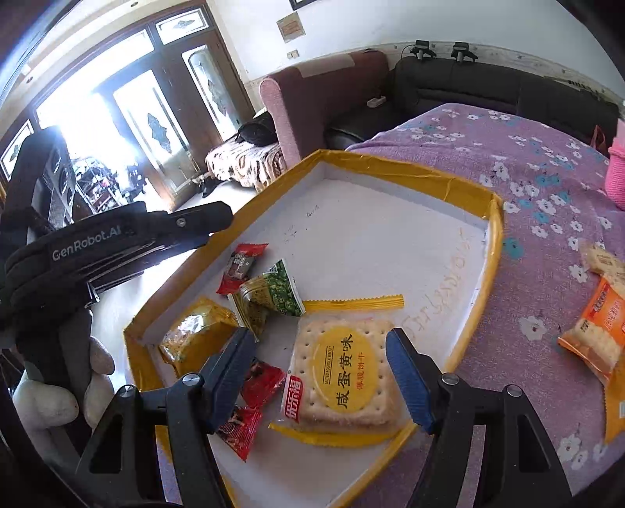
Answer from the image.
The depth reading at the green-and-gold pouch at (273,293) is 170 mm.
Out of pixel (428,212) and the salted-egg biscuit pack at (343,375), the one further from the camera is pixel (428,212).
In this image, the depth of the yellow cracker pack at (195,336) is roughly 164 mm.
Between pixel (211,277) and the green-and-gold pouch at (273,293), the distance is 105 mm.
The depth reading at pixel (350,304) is 168 mm.
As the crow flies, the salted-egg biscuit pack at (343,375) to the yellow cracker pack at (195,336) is 115 mm.
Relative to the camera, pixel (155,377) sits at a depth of 167 mm.
